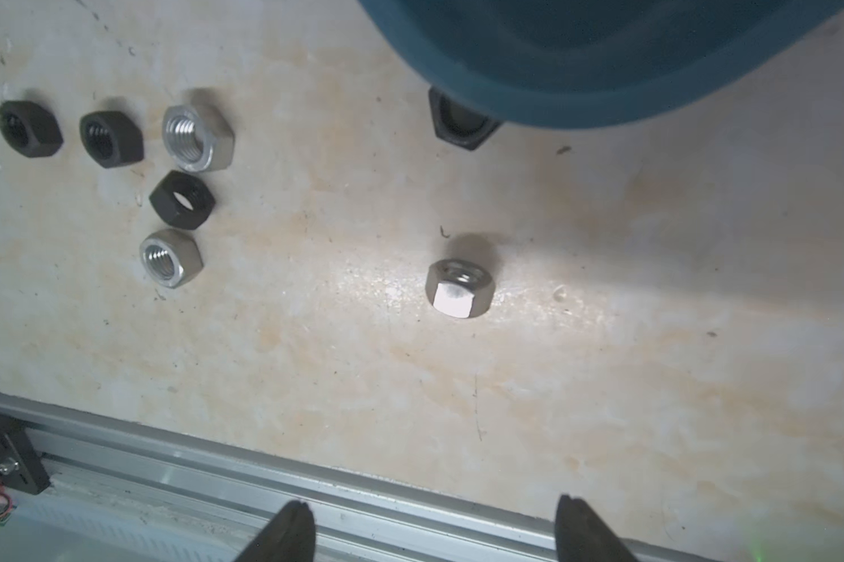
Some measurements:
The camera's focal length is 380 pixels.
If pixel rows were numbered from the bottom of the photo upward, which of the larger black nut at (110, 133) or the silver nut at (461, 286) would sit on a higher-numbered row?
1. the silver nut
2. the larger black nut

2. the larger black nut

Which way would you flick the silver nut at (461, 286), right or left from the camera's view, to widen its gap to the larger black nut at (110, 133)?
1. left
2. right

2. right

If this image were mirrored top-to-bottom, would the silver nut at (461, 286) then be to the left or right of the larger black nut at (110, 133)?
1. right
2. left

1. right

